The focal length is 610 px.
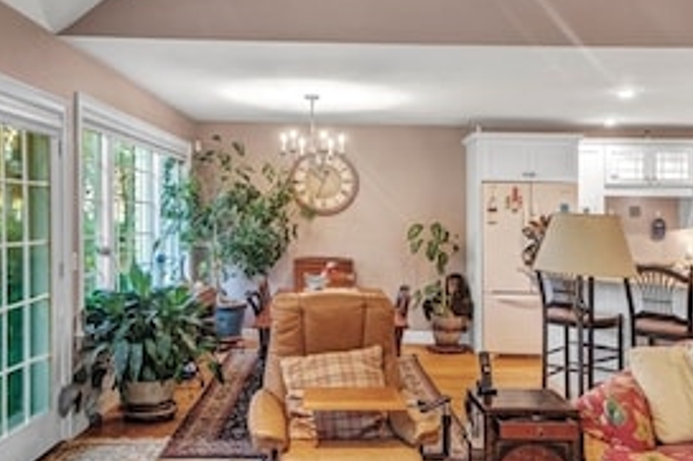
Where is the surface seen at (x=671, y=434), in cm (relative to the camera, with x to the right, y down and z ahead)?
(129, 82, 240)

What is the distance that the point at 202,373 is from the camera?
16.5ft

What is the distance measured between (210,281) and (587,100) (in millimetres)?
3995

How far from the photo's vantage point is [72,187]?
371cm

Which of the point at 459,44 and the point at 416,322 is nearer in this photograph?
the point at 459,44

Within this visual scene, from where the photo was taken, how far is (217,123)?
6523mm

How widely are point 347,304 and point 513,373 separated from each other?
9.77ft

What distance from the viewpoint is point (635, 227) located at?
6.41m

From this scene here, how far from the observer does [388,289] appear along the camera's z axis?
21.8 feet

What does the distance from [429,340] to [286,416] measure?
412 cm

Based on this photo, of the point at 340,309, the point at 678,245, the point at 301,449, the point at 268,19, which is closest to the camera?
the point at 301,449

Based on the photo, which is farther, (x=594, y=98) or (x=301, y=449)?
(x=594, y=98)

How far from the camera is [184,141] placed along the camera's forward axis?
6050mm

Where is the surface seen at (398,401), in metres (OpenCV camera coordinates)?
(0.21, 0.69, 2.39)

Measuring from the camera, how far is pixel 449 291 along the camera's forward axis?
632 cm

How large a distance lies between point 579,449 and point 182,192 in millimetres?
4299

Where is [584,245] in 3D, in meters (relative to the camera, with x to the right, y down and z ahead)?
(1.04, 0.08, 2.67)

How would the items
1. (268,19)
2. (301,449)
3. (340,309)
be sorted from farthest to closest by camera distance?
(268,19), (340,309), (301,449)

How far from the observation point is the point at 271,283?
21.7 feet

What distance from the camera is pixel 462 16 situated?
3681 mm

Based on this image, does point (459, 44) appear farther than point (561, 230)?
Yes

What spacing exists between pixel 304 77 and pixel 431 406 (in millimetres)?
2725

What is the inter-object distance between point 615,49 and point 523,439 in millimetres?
2438
